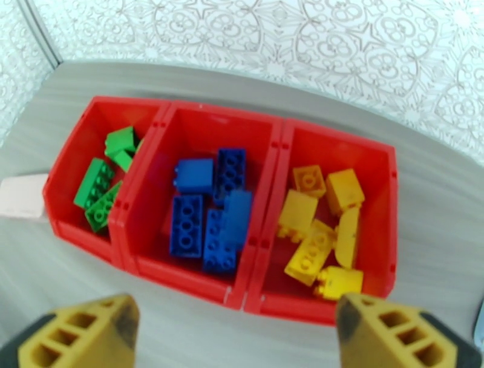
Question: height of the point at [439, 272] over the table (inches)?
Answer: 0.0 inches

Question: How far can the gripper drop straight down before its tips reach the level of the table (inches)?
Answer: 6.5 inches

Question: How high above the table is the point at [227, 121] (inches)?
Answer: 2.7 inches

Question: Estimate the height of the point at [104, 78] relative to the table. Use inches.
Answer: 0.0 inches

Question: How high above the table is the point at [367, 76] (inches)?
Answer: 1.7 inches

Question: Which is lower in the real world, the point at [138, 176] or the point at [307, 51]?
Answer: The point at [307, 51]

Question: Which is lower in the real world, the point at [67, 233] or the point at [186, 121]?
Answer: The point at [67, 233]

